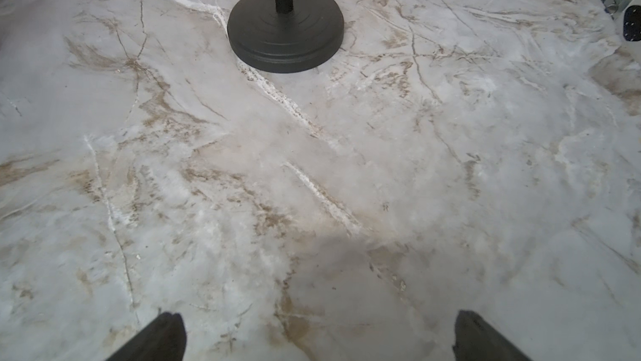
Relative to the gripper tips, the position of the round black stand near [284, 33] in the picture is higher.
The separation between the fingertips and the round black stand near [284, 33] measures 8.9 in.
